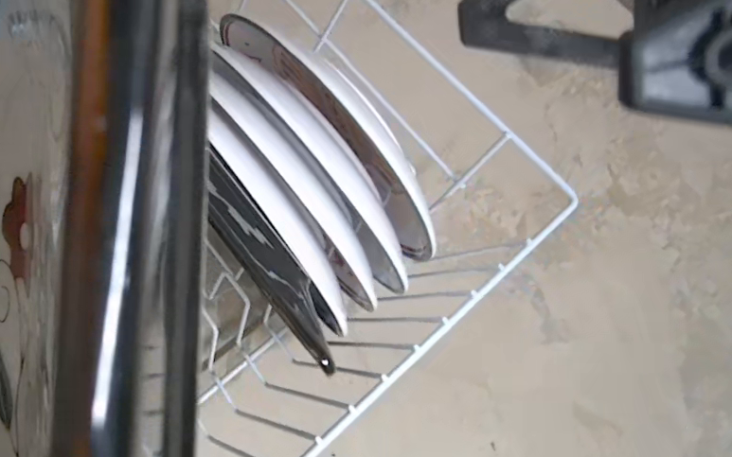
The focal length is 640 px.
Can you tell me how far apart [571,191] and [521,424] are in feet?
0.581

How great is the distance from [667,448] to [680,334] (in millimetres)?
89

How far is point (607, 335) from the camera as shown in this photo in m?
0.580

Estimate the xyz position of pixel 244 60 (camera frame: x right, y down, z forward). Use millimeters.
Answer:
(-66, -85, 338)

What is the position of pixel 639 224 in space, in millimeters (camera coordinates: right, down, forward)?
(210, -5, 637)

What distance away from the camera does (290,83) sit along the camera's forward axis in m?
0.339

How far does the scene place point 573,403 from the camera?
0.544m

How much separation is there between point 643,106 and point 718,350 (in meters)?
0.510

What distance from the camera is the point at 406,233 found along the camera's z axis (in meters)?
0.370

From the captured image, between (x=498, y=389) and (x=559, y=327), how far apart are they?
0.074 metres

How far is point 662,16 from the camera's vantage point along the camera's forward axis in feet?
0.488

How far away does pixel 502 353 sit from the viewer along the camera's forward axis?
53.9cm

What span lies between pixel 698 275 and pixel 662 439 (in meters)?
0.141

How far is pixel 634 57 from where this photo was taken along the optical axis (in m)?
0.149

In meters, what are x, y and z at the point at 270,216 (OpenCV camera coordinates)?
(-0.046, -0.005, 0.300)

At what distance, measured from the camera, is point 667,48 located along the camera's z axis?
14.9 cm

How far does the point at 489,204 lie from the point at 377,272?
259mm

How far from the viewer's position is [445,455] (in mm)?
489
